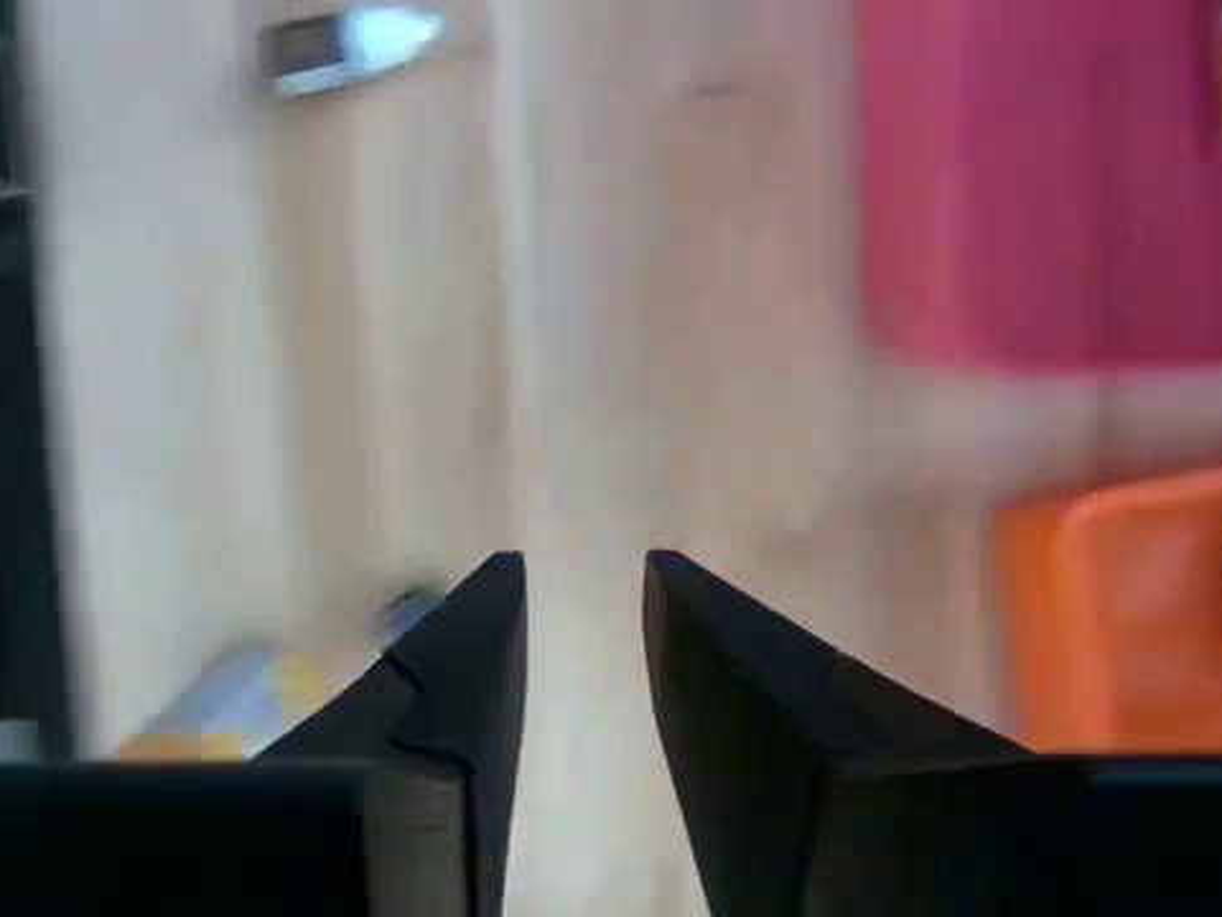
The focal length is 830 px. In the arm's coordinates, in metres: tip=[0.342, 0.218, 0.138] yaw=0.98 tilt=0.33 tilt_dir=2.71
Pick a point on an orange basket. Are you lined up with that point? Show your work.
Orange basket: pixel (1141, 673)
Going straight down, the gripper lands at: (584, 496)
Gap right in the picture ≈ 0.174 m
Gap up in the picture ≈ -0.055 m
Picture right, in the arm's axes = (cos(yaw), sin(yaw)) = (cos(0.98), sin(0.98)) = (0.557, 0.830)
Picture up, in the arm's axes = (-sin(yaw), cos(yaw)) = (-0.830, 0.557)
Move = gap right × picture right + gap up × picture up = 0.174 × (0.557, 0.830) + (-0.055) × (-0.830, 0.557) = (0.143, 0.114) m
Goal = tip + move = (0.342, 0.218) + (0.143, 0.114) = (0.485, 0.332) m
Distance to move = √(0.143² + 0.114²) = 0.183 m
Lined up (within 0.02 m)? 0.183 ≥ 0.02, so no
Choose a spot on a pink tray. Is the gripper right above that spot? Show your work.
Pink tray: pixel (1083, 243)
Going straight down, the gripper lands at: (584, 496)
Gap right in the picture ≈ 0.152 m
Gap up in the picture ≈ 0.077 m
Picture right, in the arm's axes = (cos(yaw), sin(yaw)) = (cos(0.98), sin(0.98)) = (0.557, 0.830)
Picture up, in the arm's axes = (-sin(yaw), cos(yaw)) = (-0.830, 0.557)
Move = gap right × picture right + gap up × picture up = 0.152 × (0.557, 0.830) + 0.077 × (-0.830, 0.557) = (0.021, 0.169) m
Goal = tip + move = (0.342, 0.218) + (0.021, 0.169) = (0.363, 0.387) m
Distance to move = √(0.021² + 0.169²) = 0.170 m
Lined up (within 0.02 m)? 0.170 ≥ 0.02, so no
